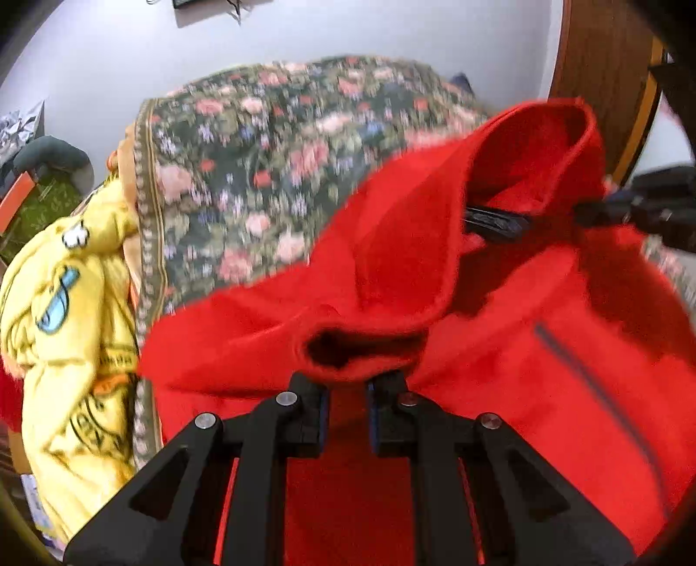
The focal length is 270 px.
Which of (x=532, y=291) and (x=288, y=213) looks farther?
(x=288, y=213)

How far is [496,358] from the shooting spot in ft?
0.43

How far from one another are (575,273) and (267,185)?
36.0cm

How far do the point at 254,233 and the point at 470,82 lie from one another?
1.67 m

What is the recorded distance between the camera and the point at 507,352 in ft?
0.43

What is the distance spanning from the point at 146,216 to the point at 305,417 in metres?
0.34

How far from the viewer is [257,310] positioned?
0.21 metres

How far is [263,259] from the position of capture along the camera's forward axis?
28.9 centimetres

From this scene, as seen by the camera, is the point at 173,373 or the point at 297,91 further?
the point at 297,91

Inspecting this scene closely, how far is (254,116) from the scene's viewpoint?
13.10 inches

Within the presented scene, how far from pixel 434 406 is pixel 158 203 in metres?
0.37

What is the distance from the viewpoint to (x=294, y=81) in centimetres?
39.8

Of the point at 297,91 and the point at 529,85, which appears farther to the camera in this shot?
the point at 529,85

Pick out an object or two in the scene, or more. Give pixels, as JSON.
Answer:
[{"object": "yellow garment", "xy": [73, 313]}]

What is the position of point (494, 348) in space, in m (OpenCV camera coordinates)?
(0.083, 0.039, 0.133)

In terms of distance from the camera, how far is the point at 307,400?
0.261ft

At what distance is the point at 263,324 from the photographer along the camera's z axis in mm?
203

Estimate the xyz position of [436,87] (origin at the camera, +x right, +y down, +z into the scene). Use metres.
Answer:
(0.179, -0.391, 0.420)
